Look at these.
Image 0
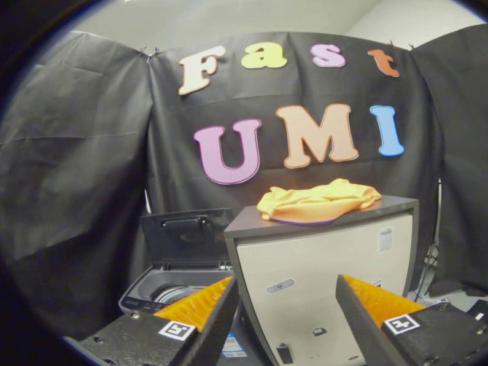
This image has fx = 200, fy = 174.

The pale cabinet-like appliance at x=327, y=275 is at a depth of 0.287m.
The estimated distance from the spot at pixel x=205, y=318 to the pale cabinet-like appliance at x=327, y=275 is 0.279m.
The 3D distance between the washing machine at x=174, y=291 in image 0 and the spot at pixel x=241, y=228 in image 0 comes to 0.485m.
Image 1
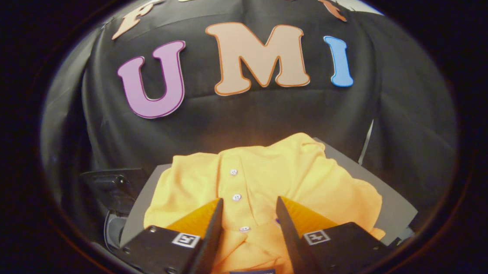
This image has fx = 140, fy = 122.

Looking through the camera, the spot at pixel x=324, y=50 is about 0.376m away.
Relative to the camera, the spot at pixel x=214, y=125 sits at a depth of 0.480m.
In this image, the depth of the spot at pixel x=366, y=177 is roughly 0.145m.
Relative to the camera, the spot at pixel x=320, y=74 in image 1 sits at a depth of 0.422m.
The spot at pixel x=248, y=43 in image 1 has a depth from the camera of 0.339m.
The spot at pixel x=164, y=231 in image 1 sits 0.061m from the camera.
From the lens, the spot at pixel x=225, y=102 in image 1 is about 0.444m away.
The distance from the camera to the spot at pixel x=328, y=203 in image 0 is 0.280m.
